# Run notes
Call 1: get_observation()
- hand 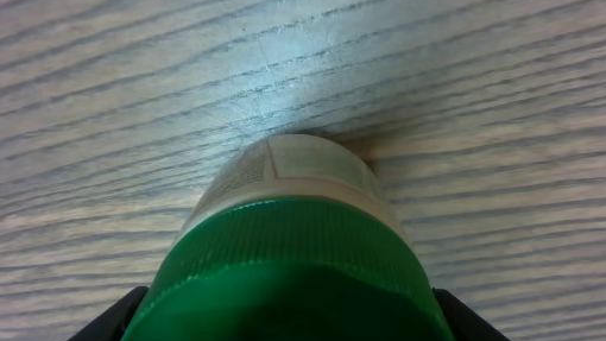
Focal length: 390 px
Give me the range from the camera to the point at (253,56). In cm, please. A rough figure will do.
Estimated at 15 centimetres.

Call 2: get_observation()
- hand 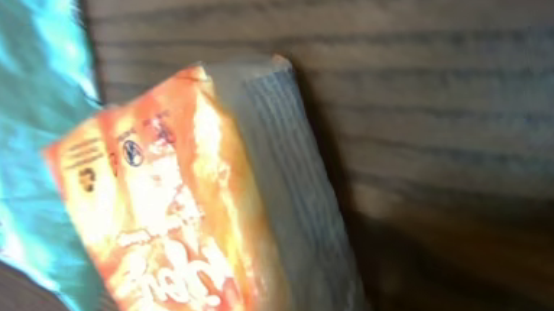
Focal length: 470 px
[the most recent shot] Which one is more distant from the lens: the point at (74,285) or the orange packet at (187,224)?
The point at (74,285), it's more distant.

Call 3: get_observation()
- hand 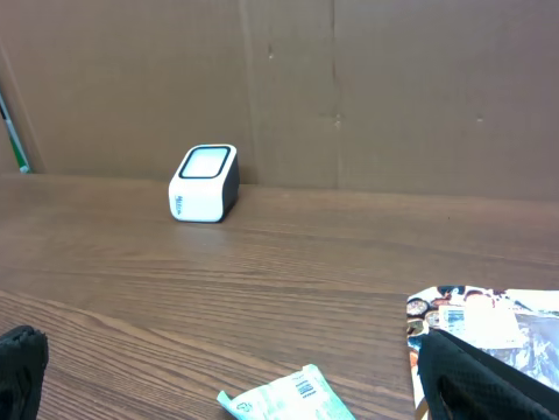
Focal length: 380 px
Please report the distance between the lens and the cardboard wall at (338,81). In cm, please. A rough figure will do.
Depth: 57 centimetres.

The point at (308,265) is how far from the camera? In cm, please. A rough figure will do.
Roughly 45 centimetres from the viewpoint.

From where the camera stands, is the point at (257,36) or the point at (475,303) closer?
That would be the point at (475,303).

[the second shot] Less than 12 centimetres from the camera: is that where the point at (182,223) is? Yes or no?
yes

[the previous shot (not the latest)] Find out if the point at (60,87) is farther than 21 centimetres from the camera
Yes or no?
no

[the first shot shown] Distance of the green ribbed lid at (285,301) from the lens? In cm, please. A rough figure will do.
Roughly 6 centimetres.

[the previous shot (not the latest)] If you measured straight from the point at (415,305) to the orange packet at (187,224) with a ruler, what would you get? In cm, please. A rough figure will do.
5 centimetres or so.

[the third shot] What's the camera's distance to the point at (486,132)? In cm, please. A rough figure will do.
Somewhere near 54 centimetres.

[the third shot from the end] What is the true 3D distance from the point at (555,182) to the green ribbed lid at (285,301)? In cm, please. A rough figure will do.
The distance is about 13 centimetres.

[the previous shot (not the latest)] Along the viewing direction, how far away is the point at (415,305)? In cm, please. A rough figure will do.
About 9 centimetres from the camera.

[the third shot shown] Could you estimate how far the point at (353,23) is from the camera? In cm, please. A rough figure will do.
It's roughly 53 centimetres from the lens.

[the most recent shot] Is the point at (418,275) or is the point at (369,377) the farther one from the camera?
That's the point at (418,275).

